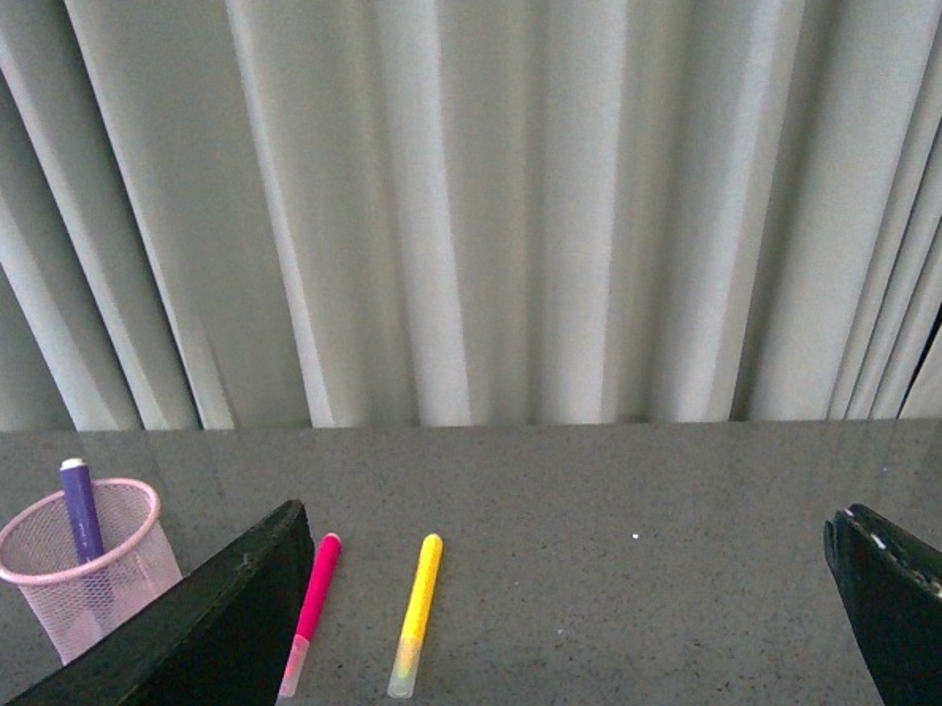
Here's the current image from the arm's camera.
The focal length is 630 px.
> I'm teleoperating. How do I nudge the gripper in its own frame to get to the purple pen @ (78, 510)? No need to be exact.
left 27 cm, down 19 cm and forward 22 cm
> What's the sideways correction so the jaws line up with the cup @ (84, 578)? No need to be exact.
left 25 cm
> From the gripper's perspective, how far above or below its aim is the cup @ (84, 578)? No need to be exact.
down 20 cm
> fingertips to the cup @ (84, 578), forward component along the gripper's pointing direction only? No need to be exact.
17 cm
